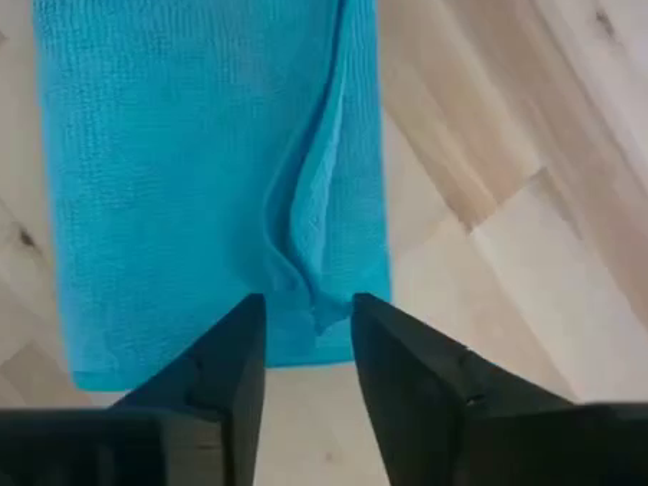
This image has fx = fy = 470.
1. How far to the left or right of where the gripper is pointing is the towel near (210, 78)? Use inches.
1 inch left
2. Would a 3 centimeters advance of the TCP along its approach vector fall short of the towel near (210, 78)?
Yep
